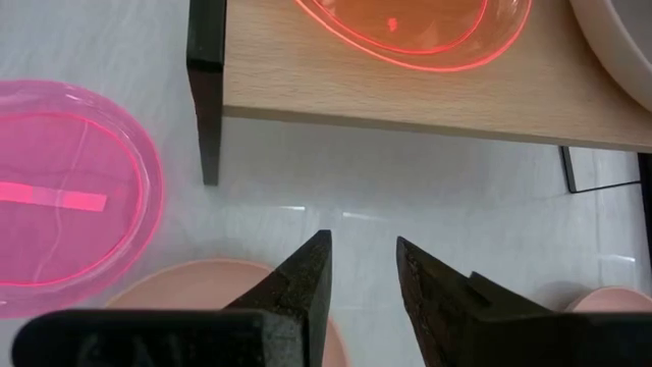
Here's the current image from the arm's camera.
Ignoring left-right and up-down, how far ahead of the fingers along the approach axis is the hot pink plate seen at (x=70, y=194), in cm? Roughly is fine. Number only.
12
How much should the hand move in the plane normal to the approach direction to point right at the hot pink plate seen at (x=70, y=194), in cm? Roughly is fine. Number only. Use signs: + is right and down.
[-20, 3]
